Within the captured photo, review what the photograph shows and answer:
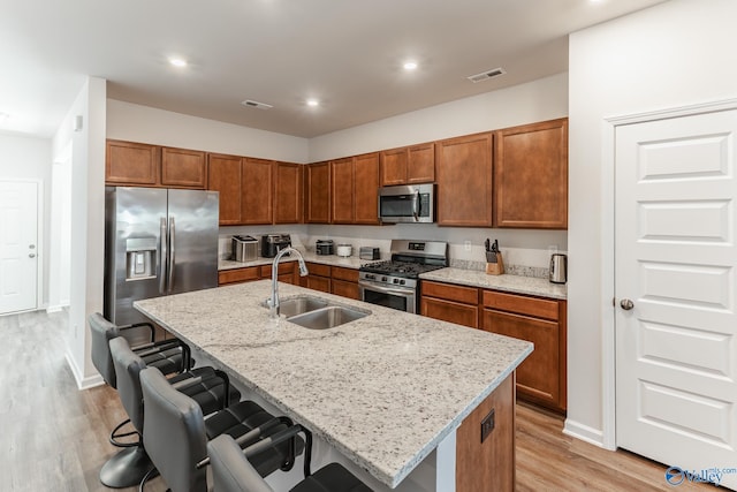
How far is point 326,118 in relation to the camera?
14.8 ft

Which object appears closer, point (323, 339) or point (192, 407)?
point (192, 407)

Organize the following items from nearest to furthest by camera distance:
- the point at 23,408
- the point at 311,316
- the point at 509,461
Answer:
the point at 509,461 → the point at 311,316 → the point at 23,408

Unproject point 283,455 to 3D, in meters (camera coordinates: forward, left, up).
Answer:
(1.40, 0.33, -0.83)

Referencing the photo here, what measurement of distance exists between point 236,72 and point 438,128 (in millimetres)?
2177

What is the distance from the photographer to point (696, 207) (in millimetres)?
1990

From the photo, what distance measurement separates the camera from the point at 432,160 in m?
3.74

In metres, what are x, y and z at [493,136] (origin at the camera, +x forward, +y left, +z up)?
(3.25, -1.15, 1.00)

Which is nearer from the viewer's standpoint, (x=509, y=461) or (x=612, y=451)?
(x=509, y=461)

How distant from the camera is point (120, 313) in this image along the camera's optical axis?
328cm

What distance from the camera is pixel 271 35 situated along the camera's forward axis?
8.12 ft

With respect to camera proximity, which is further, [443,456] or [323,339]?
[323,339]

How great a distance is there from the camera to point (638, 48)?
2.17 m

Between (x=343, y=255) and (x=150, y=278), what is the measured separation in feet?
7.79

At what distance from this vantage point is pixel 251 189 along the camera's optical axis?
4.63 m

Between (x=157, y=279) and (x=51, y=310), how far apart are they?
152 inches

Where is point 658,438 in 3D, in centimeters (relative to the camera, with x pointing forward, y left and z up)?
(216, -177, -117)

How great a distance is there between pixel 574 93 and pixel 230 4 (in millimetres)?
2298

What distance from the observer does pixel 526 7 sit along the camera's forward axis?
2160 mm

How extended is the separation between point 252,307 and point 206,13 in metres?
1.86

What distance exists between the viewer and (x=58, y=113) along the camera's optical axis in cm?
429

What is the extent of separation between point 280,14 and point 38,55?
2.10 metres

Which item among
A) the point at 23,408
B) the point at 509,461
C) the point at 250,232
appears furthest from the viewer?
the point at 250,232
